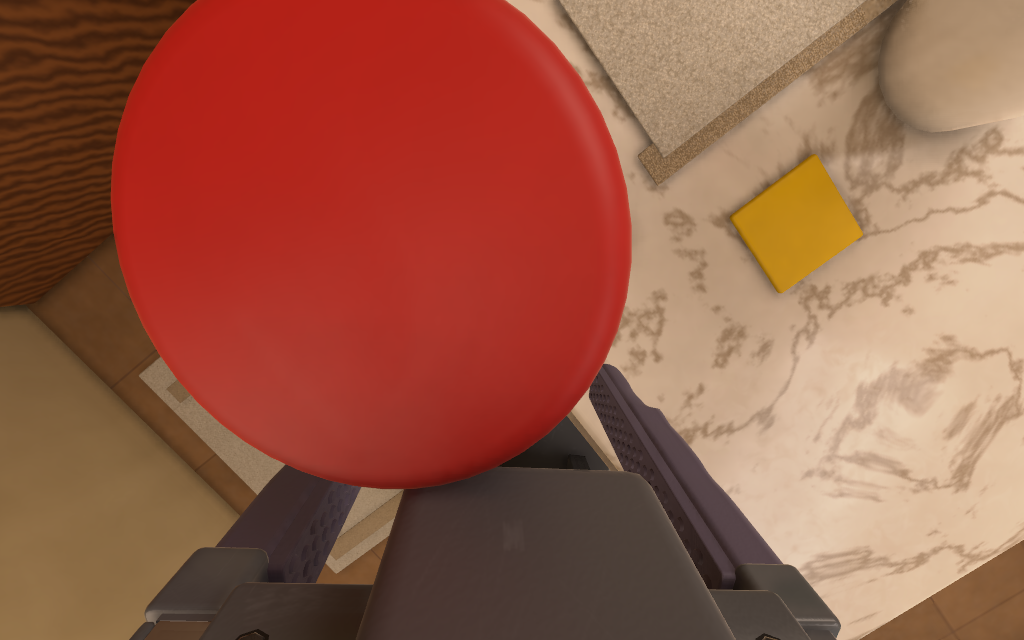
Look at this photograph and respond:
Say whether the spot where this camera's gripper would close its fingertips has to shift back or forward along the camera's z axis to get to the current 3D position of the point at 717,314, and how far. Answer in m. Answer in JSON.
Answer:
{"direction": "forward", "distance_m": 0.269}

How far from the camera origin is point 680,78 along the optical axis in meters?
0.39

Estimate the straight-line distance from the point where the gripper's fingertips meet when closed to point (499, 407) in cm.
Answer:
13.1

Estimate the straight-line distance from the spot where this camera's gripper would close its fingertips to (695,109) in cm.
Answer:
38.6

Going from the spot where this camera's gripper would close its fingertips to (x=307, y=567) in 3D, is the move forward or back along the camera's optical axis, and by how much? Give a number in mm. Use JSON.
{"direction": "back", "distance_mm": 92}

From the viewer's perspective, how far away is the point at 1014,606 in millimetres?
1590

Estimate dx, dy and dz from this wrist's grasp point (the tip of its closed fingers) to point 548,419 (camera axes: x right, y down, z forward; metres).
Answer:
(0.009, -0.015, -0.130)

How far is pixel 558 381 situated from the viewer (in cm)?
3.6

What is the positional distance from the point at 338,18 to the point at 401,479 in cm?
4.2

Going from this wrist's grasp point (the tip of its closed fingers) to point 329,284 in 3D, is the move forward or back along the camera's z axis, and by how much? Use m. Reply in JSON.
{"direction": "back", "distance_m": 0.132}

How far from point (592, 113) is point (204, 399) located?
0.05 metres

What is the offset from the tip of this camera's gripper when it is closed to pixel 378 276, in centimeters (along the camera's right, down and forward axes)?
(-0.7, -2.9, -13.2)

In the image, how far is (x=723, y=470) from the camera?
47.0cm

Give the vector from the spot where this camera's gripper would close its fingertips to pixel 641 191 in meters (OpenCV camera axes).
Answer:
(0.148, -0.167, 0.245)

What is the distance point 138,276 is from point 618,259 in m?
0.05

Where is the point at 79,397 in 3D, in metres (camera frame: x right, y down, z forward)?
(-1.468, 0.263, 1.267)

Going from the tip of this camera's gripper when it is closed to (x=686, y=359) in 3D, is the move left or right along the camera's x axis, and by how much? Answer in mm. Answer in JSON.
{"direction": "right", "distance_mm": 213}

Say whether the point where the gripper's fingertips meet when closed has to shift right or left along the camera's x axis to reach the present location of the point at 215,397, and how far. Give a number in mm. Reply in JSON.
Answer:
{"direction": "left", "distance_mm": 26}

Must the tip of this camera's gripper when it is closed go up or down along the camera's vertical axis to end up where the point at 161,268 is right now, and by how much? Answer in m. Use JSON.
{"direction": "up", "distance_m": 0.030}

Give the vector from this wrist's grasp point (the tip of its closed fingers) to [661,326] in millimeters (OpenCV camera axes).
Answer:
(180, -17, 270)
